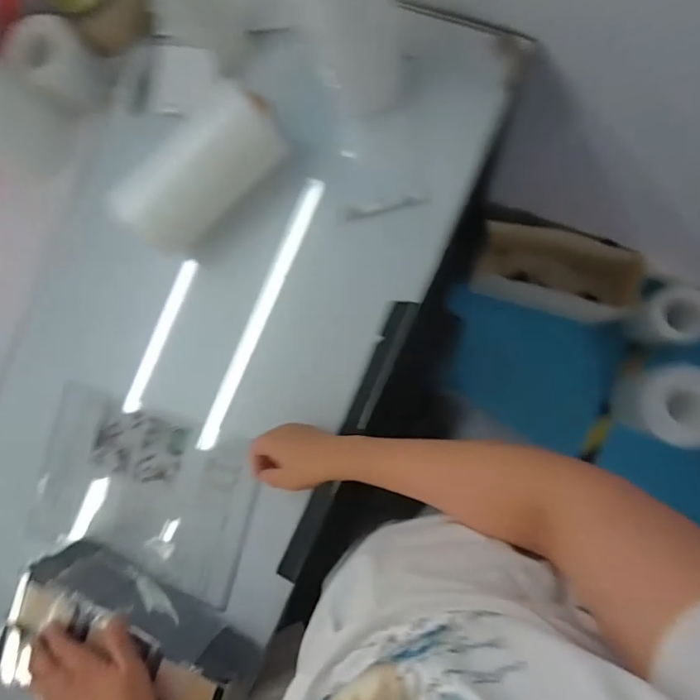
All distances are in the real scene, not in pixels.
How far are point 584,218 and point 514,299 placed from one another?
10.90 inches

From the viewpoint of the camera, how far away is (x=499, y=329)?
137.3 cm

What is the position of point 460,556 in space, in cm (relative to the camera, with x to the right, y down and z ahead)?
(8.6, 16.0, 36.0)

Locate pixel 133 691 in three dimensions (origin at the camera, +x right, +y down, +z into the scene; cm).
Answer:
(-22.5, 35.5, 48.2)

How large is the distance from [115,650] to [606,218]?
113.4 cm

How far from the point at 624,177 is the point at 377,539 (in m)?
0.898

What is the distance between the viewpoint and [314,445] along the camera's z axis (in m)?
0.504

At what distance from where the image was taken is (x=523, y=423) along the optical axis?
134.5cm

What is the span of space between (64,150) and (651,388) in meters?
1.232

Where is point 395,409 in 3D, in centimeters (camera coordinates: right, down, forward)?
(8.7, 11.4, 89.4)

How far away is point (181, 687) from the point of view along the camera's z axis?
0.504m

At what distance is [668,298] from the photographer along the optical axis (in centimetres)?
103.1

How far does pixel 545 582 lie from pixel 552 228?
3.091ft

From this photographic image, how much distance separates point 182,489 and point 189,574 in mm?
109

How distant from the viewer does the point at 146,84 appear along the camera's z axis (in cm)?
63.2

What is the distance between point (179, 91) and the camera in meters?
0.598

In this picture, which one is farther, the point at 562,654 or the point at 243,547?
the point at 243,547

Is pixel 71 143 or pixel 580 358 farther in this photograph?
pixel 580 358

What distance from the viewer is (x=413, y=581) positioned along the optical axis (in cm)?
34.7

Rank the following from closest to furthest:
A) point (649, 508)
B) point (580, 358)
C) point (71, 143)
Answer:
point (649, 508) → point (71, 143) → point (580, 358)

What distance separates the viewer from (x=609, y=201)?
979 millimetres

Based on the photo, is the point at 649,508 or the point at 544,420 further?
the point at 544,420

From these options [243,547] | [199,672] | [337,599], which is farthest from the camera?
[243,547]
